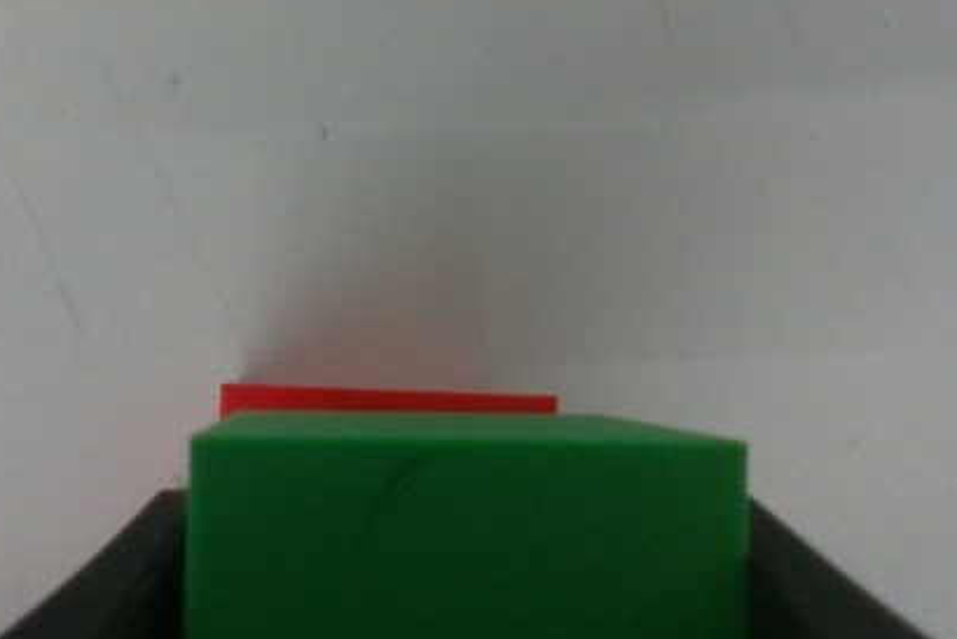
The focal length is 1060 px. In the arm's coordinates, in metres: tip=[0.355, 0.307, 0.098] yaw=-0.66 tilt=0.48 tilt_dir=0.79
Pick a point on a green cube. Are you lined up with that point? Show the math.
Green cube: at (459, 567)
Where the gripper would land: (438, 579)
Gap right in the picture ≈ 0.000 m
Gap up in the picture ≈ 0.004 m
Picture right, in the arm's axes = (cos(yaw), sin(yaw)) = (cos(-0.66), sin(-0.66)) = (0.790, -0.613)
Picture up, in the arm's axes = (-sin(yaw), cos(yaw)) = (0.613, 0.790)
Move = gap right × picture right + gap up × picture up = 0.000 × (0.790, -0.613) + 0.004 × (0.613, 0.790) = (0.002, 0.003) m
Target = tip + move = (0.355, 0.307) + (0.002, 0.003) = (0.357, 0.310) m
Distance to move = √(0.002² + 0.003²) = 0.004 m
Lined up (within 0.02 m)? 0.004 < 0.02, so yes
